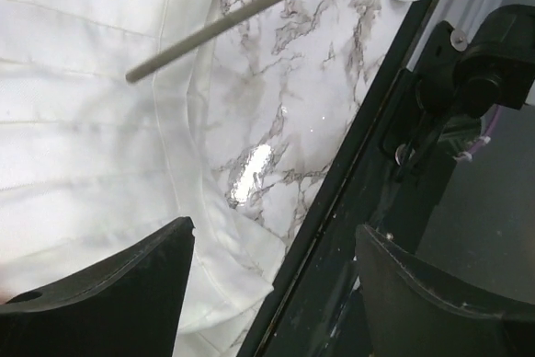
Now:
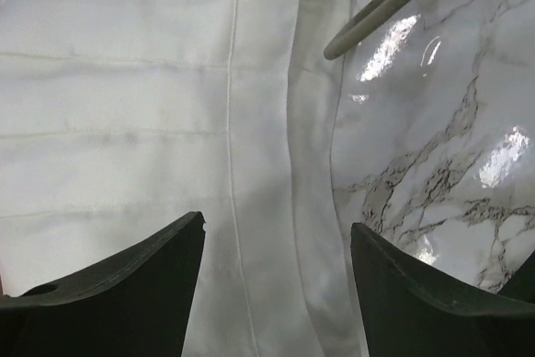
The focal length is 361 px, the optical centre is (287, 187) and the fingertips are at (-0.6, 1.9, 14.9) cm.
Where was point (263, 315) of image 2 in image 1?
[198, 242]
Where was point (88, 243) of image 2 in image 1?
[74, 205]
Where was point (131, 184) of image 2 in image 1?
[100, 161]
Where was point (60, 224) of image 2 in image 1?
[47, 193]
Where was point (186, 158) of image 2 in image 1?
[137, 144]
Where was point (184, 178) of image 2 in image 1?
[137, 158]
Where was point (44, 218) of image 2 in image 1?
[33, 188]
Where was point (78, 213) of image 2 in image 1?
[61, 183]
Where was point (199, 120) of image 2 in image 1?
[140, 119]
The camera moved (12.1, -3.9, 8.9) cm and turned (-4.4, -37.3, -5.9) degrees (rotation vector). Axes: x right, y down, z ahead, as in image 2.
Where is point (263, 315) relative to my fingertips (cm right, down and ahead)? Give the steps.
In image 1: (198, 242)
Lens distortion: small
With the camera's turn undone = (198, 242) rotated by (4.4, 37.3, 5.9) degrees = (439, 218)
Shift in x = 439 - 263 = 176 px
Pixels from centre = 439 - 287 = 152 px
Depth = (focal length * move right - pixels from centre * move ahead) / shift = (361 * 12.1 - 152 * 8.9) / 176 = (4368.1 - 1352.8) / 176 = 3015.3 / 176 = 17.1 cm
Right of the camera = (x - centre x) * depth / focal length = (263 - 287) * 17.1 / 361 = -1.1 cm
Down from the camera = (y - centre y) * depth / focal length = (315 - 187) * 17.1 / 361 = 6.1 cm
Offset = (right, down, depth) - fingertips = (-1.1, 6.1, 17.1) - (-0.6, 1.9, 14.9) = (-0.5, 4.2, 2.2) cm
Between the fingers? no
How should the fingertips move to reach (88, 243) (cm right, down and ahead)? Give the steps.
In image 1: (74, 205)
Lens distortion: small
With the camera's turn undone = (74, 205) rotated by (4.4, 37.3, 5.9) degrees = (330, 168)
Shift in x = 330 - 88 = 242 px
Pixels from centre = 330 - 287 = 43 px
Depth = (focal length * move right - pixels from centre * move ahead) / shift = (361 * 12.1 - 43 * 8.9) / 242 = (4368.1 - 382.7) / 242 = 3985.4 / 242 = 16.5 cm
Right of the camera = (x - centre x) * depth / focal length = (88 - 287) * 16.5 / 361 = -9.1 cm
Down from the camera = (y - centre y) * depth / focal length = (243 - 187) * 16.5 / 361 = 2.6 cm
Offset = (right, down, depth) - fingertips = (-9.1, 2.6, 16.5) - (-0.6, 1.9, 14.9) = (-8.5, 0.7, 1.6) cm
Between the fingers? no
